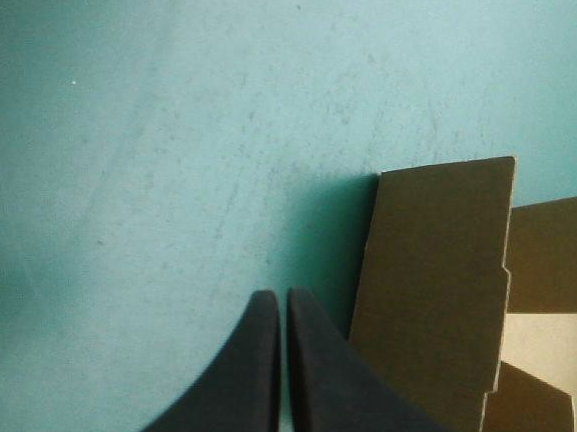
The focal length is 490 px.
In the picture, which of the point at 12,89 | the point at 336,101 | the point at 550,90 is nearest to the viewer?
the point at 12,89

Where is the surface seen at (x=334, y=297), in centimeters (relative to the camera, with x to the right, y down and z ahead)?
(2.9, 5.3, 32.4)

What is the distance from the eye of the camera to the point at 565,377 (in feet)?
1.511

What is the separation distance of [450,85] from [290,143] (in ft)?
0.540

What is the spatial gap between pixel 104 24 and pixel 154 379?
0.605ft

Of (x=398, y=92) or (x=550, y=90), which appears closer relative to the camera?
(x=398, y=92)

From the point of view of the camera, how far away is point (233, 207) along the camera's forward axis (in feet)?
0.939

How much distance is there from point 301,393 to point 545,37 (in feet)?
1.632

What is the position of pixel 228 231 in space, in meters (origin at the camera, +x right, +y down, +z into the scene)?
(-0.034, 0.009, 0.284)

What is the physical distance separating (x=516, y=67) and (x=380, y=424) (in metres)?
0.453

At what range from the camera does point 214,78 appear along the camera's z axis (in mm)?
283

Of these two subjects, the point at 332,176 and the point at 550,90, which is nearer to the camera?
the point at 332,176

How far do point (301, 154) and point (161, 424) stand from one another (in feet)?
0.841

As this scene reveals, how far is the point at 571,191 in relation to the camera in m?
0.483

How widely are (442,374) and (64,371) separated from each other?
7.20 inches

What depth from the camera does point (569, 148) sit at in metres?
0.486

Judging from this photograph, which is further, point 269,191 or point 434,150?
point 434,150

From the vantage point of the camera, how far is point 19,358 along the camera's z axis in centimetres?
22.5

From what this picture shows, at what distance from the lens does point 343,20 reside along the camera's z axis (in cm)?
33.7

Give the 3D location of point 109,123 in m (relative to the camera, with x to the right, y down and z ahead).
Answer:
(-0.091, -0.047, 0.249)

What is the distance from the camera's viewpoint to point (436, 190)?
29.6 cm

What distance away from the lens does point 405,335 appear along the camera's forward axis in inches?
11.16

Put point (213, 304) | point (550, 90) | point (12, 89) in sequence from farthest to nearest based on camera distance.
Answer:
1. point (550, 90)
2. point (213, 304)
3. point (12, 89)
